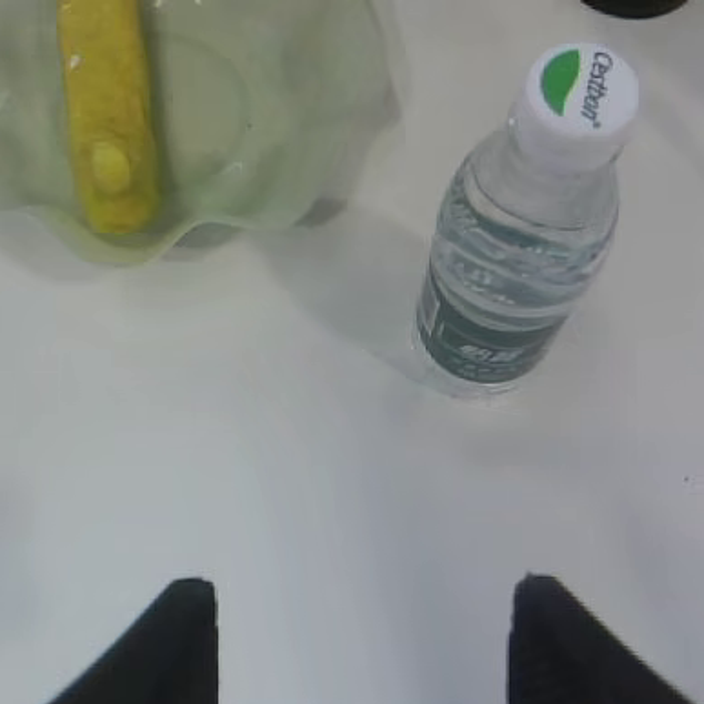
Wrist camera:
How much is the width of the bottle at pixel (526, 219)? Around 5.4 centimetres
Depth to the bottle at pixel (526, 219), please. Around 27.3 centimetres
